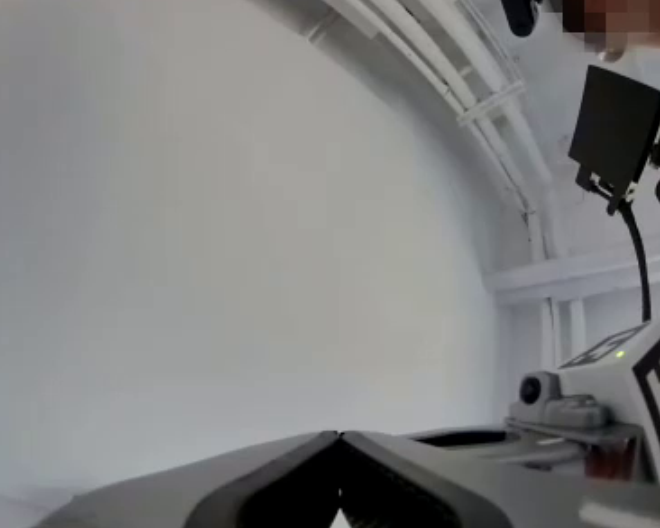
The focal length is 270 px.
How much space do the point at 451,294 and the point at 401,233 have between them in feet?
1.536

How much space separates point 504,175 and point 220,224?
6.025 ft

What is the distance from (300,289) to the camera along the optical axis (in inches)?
32.67

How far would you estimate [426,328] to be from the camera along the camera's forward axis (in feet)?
3.836

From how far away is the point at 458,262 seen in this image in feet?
4.861

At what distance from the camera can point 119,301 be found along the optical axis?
20.93 inches

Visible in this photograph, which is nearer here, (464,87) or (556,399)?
(556,399)

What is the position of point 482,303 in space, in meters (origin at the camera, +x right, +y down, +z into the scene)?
(0.961, 0.238, 1.571)

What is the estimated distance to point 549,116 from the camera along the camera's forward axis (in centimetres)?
169.1

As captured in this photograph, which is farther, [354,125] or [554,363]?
[554,363]

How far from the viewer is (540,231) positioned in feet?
5.569

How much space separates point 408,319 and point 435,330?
0.683 ft

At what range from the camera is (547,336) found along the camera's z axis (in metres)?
1.467

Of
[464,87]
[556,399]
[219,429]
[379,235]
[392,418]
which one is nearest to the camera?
[556,399]

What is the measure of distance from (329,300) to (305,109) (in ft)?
2.515

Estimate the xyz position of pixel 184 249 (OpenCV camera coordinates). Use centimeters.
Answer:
(-37.1, -4.1, 65.2)

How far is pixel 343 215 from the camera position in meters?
1.010

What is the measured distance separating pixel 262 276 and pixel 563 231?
6.803ft

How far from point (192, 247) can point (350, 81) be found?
1171 millimetres

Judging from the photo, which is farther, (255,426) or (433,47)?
(433,47)

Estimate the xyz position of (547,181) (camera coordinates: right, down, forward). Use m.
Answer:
(1.518, -0.614, 1.597)

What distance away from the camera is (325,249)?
925 millimetres

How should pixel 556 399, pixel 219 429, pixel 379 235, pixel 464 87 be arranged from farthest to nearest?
1. pixel 464 87
2. pixel 379 235
3. pixel 219 429
4. pixel 556 399
